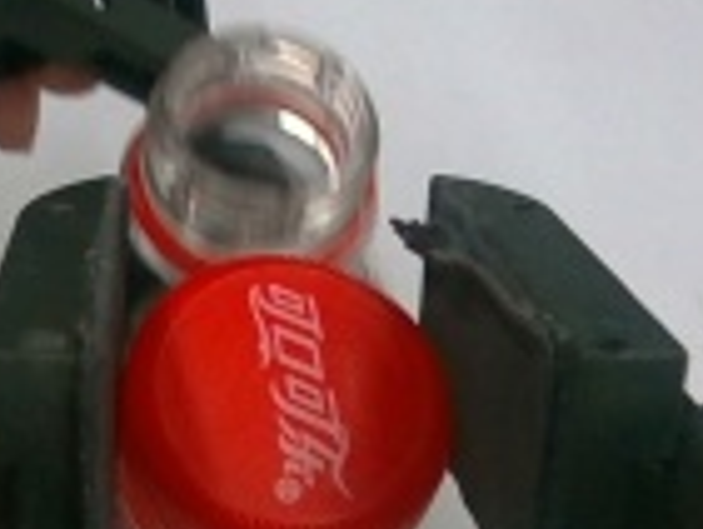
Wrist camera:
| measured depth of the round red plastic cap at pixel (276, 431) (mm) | 86 |
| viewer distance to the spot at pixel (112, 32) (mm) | 180 |
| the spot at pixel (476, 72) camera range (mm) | 387 |
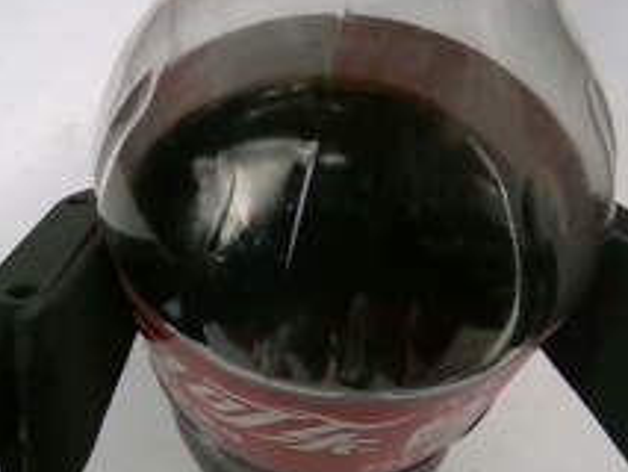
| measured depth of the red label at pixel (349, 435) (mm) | 82 |
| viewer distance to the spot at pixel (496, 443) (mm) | 201 |
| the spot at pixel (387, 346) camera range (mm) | 74 |
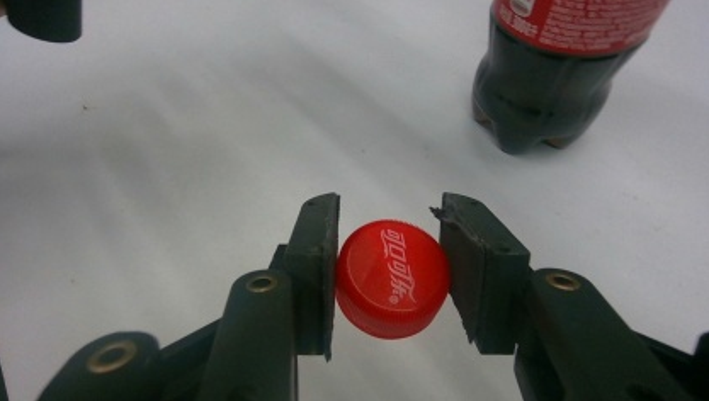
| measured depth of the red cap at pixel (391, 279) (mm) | 84 |
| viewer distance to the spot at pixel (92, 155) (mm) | 230 |
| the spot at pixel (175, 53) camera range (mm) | 278 |
